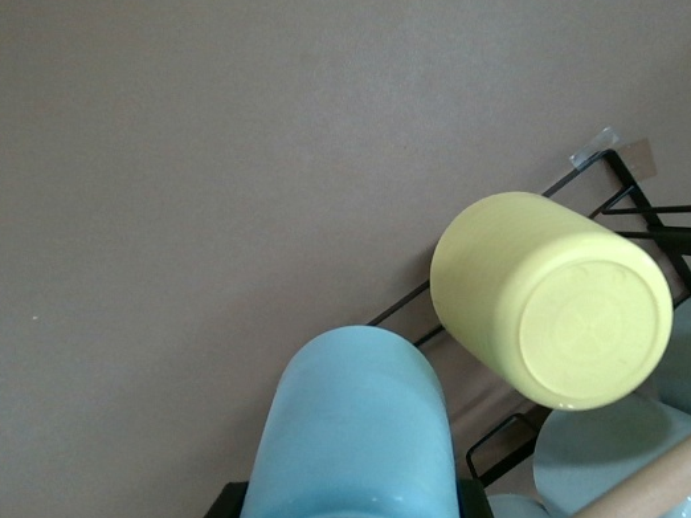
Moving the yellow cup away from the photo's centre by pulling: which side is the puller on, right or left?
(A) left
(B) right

(B) right

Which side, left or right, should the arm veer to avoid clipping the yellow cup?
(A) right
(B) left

(B) left

